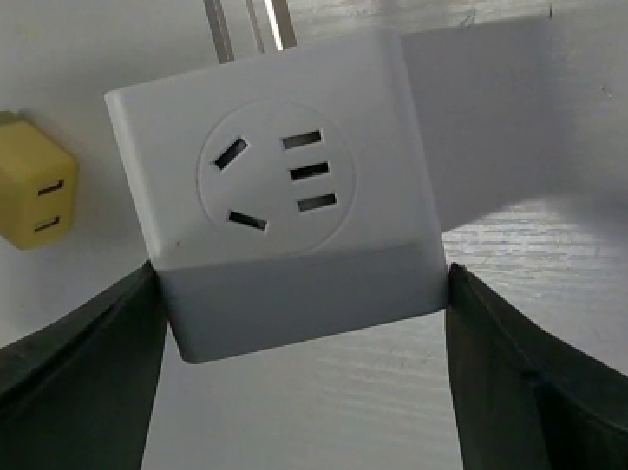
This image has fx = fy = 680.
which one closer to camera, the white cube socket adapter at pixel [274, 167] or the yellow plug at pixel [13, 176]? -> Going with the white cube socket adapter.
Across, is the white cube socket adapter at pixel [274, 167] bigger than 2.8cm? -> yes
